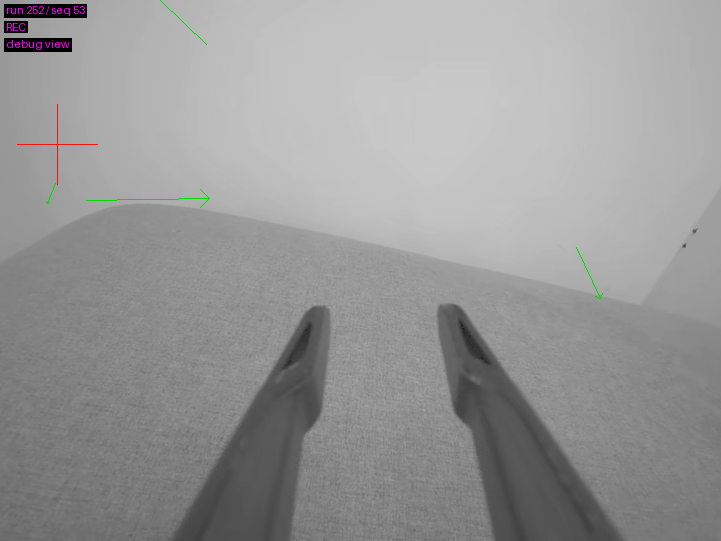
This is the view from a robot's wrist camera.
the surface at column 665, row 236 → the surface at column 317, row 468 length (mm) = 864
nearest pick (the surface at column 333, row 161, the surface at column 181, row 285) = surface at column 181, row 285
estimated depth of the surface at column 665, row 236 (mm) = 734
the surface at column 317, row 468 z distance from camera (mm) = 235
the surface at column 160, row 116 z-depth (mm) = 636
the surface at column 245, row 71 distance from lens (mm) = 597
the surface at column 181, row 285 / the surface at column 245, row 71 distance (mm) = 406
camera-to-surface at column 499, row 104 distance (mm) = 614
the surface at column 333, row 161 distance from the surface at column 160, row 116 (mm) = 298
